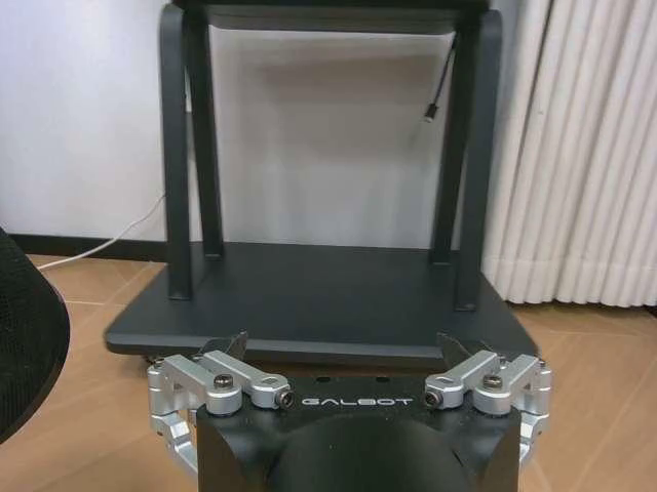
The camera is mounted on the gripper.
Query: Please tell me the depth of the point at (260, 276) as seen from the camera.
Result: It's roughly 33.1 inches from the lens.
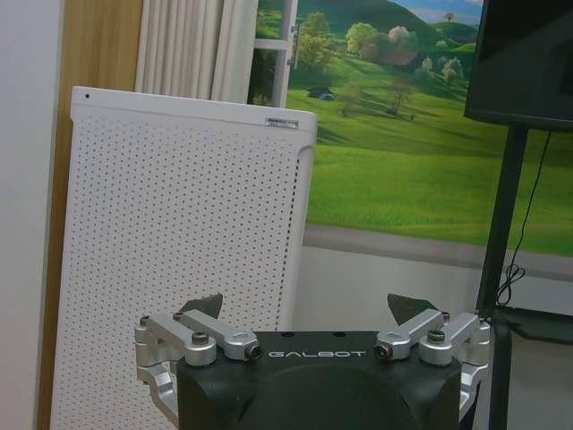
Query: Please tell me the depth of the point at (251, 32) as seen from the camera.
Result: It's roughly 45.7 inches from the lens.
